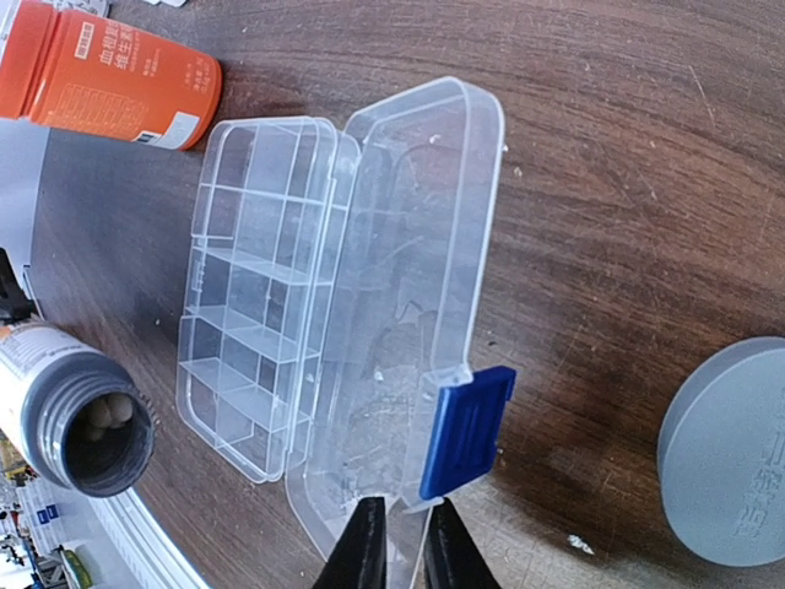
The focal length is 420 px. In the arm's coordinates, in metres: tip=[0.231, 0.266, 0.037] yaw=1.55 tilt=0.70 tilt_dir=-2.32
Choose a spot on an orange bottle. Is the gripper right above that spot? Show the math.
Orange bottle: pixel (117, 80)
Spot straight below the gripper: (405, 514)
Error right in the image ≈ -0.113 m
Error up in the image ≈ 0.144 m
Image right, in the arm's axes = (cos(yaw), sin(yaw)) = (cos(1.55), sin(1.55)) = (0.021, 1.000)
Image up, in the arm's axes = (-sin(yaw), cos(yaw)) = (-1.000, 0.021)
Move = error right * image right + error up * image up = -0.113 * (0.021, 1.000) + 0.144 * (-1.000, 0.021) = (-0.146, -0.110) m
Target = tip + move = (0.231, 0.266) + (-0.146, -0.110) = (0.085, 0.156) m
Length of the move = sqrt((-0.146)^2 + (-0.110)^2) = 0.183 m
Lined up (within 0.02 m)? 0.183 >= 0.02, so no
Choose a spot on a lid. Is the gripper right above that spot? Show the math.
Lid: pixel (417, 244)
Spot straight below the gripper: (405, 514)
Error right in the image ≈ -0.003 m
Error up in the image ≈ 0.067 m
Image right, in the arm's axes = (cos(yaw), sin(yaw)) = (cos(1.55), sin(1.55)) = (0.021, 1.000)
Image up, in the arm's axes = (-sin(yaw), cos(yaw)) = (-1.000, 0.021)
Move = error right * image right + error up * image up = -0.003 * (0.021, 1.000) + 0.067 * (-1.000, 0.021) = (-0.067, -0.002) m
Target = tip + move = (0.231, 0.266) + (-0.067, -0.002) = (0.164, 0.264) m
Length of the move = sqrt((-0.067)^2 + (-0.002)^2) = 0.067 m
Lined up (within 0.02 m)? 0.067 >= 0.02, so no
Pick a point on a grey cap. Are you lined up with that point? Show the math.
Grey cap: pixel (730, 448)
Spot straight below the gripper: (405, 514)
Error right in the image ≈ 0.073 m
Error up in the image ≈ 0.022 m
Image right, in the arm's axes = (cos(yaw), sin(yaw)) = (cos(1.55), sin(1.55)) = (0.021, 1.000)
Image up, in the arm's axes = (-sin(yaw), cos(yaw)) = (-1.000, 0.021)
Move = error right * image right + error up * image up = 0.073 * (0.021, 1.000) + 0.022 * (-1.000, 0.021) = (-0.020, 0.073) m
Target = tip + move = (0.231, 0.266) + (-0.020, 0.073) = (0.211, 0.339) m
Length of the move = sqrt((-0.020)^2 + 0.073^2) = 0.076 m
Lined up (within 0.02 m)? 0.076 >= 0.02, so no
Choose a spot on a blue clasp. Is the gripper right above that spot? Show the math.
Blue clasp: pixel (466, 411)
Spot straight below the gripper: (405, 514)
Error right in the image ≈ 0.021 m
Error up in the image ≈ 0.032 m
Image right, in the arm's axes = (cos(yaw), sin(yaw)) = (cos(1.55), sin(1.55)) = (0.021, 1.000)
Image up, in the arm's axes = (-sin(yaw), cos(yaw)) = (-1.000, 0.021)
Move = error right * image right + error up * image up = 0.021 * (0.021, 1.000) + 0.032 * (-1.000, 0.021) = (-0.032, 0.022) m
Target = tip + move = (0.231, 0.266) + (-0.032, 0.022) = (0.199, 0.288) m
Length of the move = sqrt((-0.032)^2 + 0.022^2) = 0.039 m
Lined up (within 0.02 m)? 0.039 >= 0.02, so no
